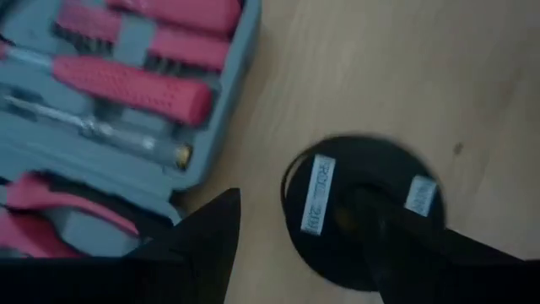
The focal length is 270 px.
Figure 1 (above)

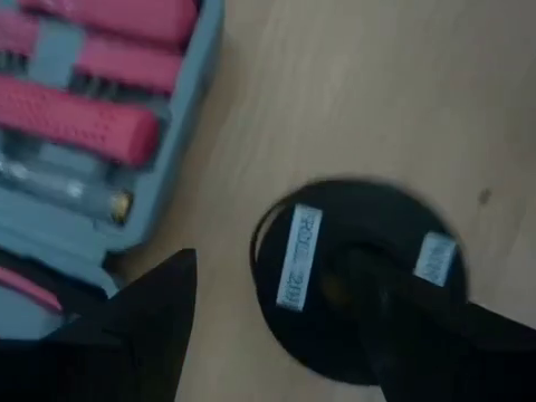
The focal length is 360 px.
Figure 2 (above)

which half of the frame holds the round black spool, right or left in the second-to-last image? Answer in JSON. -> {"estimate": "right"}
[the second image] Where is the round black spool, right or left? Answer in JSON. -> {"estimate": "right"}
